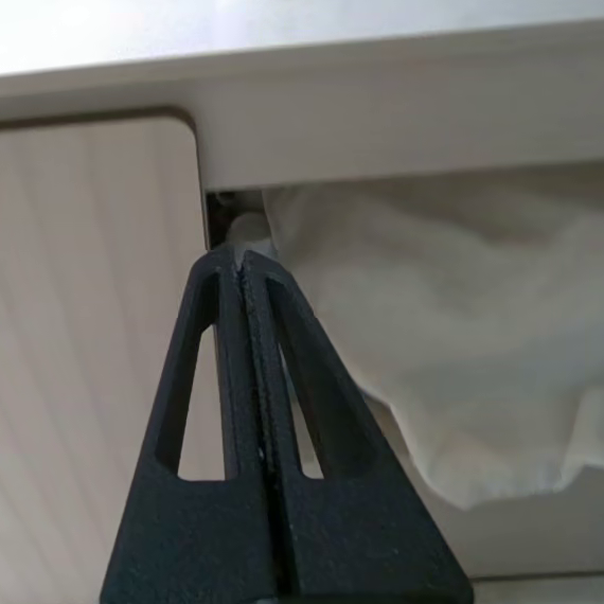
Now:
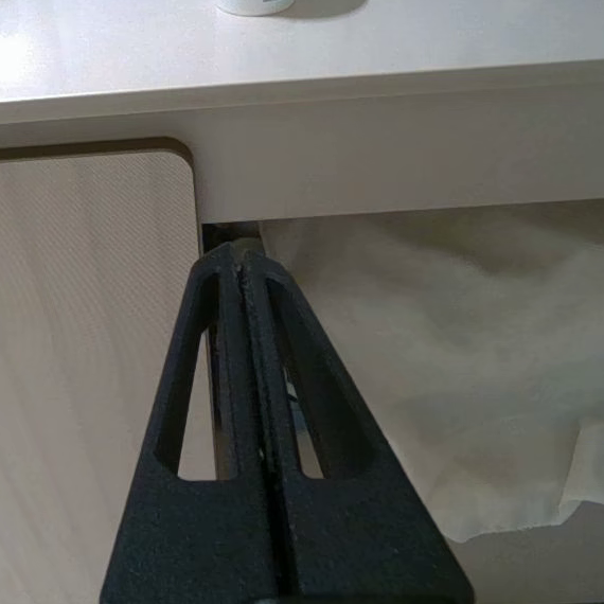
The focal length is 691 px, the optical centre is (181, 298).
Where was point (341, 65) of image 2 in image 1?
[336, 31]
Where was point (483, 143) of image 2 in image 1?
[476, 106]
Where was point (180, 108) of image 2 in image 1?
[181, 77]
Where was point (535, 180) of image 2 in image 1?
[528, 142]
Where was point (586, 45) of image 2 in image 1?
[574, 6]
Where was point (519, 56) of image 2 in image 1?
[509, 19]
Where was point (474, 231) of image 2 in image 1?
[474, 201]
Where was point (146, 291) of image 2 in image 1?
[153, 258]
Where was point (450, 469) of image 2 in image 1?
[454, 436]
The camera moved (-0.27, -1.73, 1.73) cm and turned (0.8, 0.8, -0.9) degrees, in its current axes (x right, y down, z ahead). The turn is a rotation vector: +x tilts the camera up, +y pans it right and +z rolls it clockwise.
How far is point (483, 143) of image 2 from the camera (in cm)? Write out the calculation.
In image 1: (476, 106)
Lens distortion: small
Without the rotation = (476, 106) rotated by (-0.8, -0.8, 0.9) degrees = (466, 122)
Disparity in y = 122 − 143 = -21 px
Pixels from centre = 122 − 298 = -176 px
Depth = (focal length × move down − pixels from centre × move ahead) / disparity = (691 × (-1.73) − (-176) × 1.73) / (-21) = (-1195.43 − (-304.48)) / (-21) = -890.95 / (-21) = 42.4 cm
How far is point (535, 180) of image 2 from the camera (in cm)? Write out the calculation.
In image 1: (528, 142)
Lens distortion: small
Without the rotation = (528, 142) rotated by (-0.8, -0.8, 0.9) degrees = (517, 158)
Disparity in y = 158 − 180 = -22 px
Pixels from centre = 158 − 298 = -140 px
Depth = (focal length × move down − pixels from centre × move ahead) / disparity = (691 × (-1.73) − (-140) × 1.73) / (-22) = (-1195.43 − (-242.2)) / (-22) = -953.23 / (-22) = 43.3 cm
